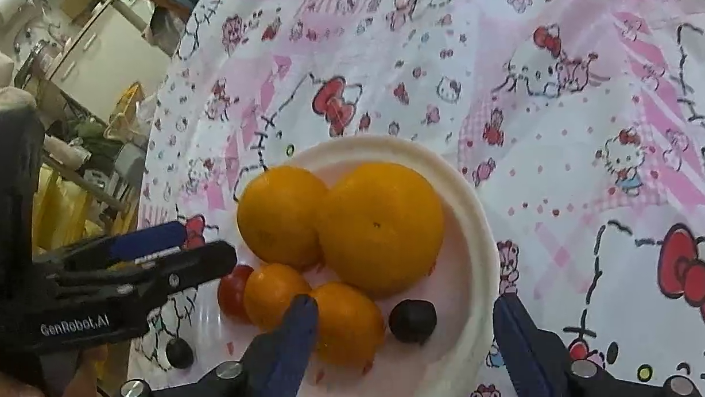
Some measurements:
1. Would taping a card over the left half of the image leave the pink cartoon-print cloth at pixel (x=643, y=65) mostly uncovered?
yes
2. Panning which way, left or right, would bring the pink cartoon-print cloth at pixel (x=643, y=65) through the centre of the view before it exits?
right
